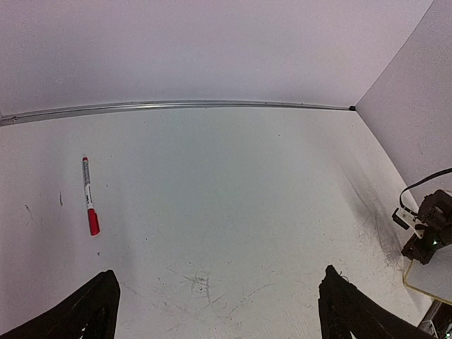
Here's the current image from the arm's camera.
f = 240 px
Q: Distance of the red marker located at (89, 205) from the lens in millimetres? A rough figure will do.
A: Approximately 339mm.
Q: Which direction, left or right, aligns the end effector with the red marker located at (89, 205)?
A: Left.
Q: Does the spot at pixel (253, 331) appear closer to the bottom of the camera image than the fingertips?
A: Yes.
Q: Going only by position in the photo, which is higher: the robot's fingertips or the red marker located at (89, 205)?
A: The red marker located at (89, 205).
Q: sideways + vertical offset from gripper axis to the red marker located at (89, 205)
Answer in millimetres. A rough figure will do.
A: Left: 208mm, then down: 116mm.
